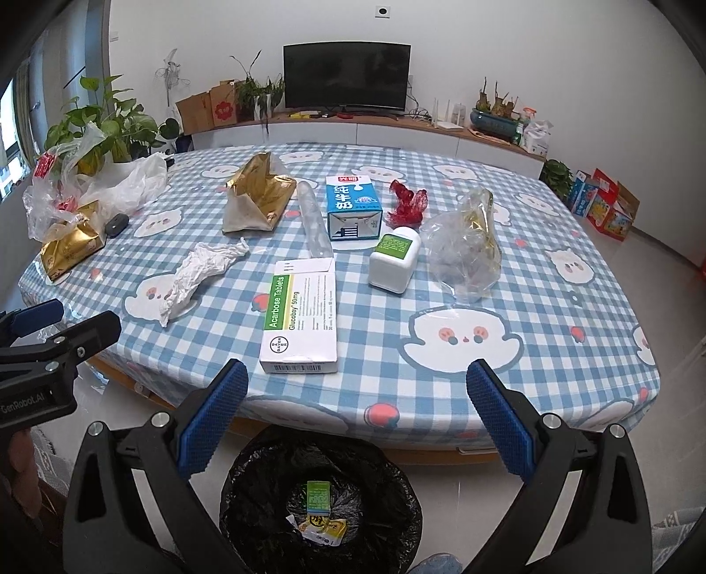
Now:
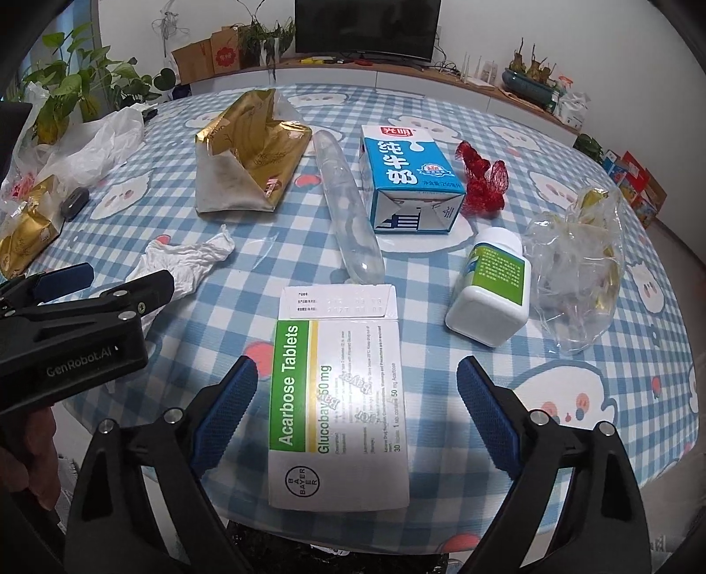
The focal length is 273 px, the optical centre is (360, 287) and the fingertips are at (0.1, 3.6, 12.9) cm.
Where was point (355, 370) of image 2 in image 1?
[311, 293]
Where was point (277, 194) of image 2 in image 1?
[274, 221]
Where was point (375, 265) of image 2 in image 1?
[329, 255]
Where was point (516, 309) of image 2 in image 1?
[400, 262]
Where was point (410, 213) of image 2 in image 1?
[351, 226]
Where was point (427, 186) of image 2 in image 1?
[358, 208]
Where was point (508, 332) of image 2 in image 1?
[402, 278]
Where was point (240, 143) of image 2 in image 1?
[250, 190]
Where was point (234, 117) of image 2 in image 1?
[246, 173]
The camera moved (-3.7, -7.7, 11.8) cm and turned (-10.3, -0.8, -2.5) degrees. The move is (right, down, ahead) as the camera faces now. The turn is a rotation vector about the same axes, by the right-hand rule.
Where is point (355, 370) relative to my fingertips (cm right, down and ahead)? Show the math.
Same point in image 1: (311, 293)
Lens distortion: small
Without the rotation = (311, 293) rotated by (10.3, 0.8, 2.5) degrees = (315, 242)
Disparity in y = 242 − 370 = -128 px
Pixels from centre = 242 − 287 = -45 px
Depth = (focal length × move down − pixels from centre × move ahead) / disparity = (273 × (-7.7) − (-45) × 11.8) / (-128) = (-2102.1 − (-531)) / (-128) = -1571.1 / (-128) = 12.3 cm
Right of the camera ≈ -0.2 cm
Down from the camera ≈ 3.9 cm
Offset = (right, down, depth) − fingertips = (-0.2, 3.9, 12.3) − (0.1, 3.6, 12.9) = (-0.3, 0.3, -0.6) cm
If I closed now, would that point be between the fingertips? yes
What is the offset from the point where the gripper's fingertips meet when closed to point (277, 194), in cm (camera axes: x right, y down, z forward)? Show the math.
Same point in image 1: (274, 221)
Lens distortion: small
Without the rotation = (274, 221) rotated by (10.3, 0.8, 2.5) degrees = (277, 163)
Disparity in y = 163 − 194 = -31 px
Pixels from centre = 163 − 287 = -124 px
Depth = (focal length × move down − pixels from centre × move ahead) / disparity = (273 × (-7.7) − (-124) × 11.8) / (-31) = (-2102.1 − (-1463.2)) / (-31) = -638.9 / (-31) = 20.6 cm
Right of the camera ≈ -6.7 cm
Down from the camera ≈ -7.6 cm
Offset = (right, down, depth) − fingertips = (-6.7, -7.6, 20.6) − (0.1, 3.6, 12.9) = (-6.8, -11.2, 7.7) cm
If I closed now, would that point be between the fingertips? no
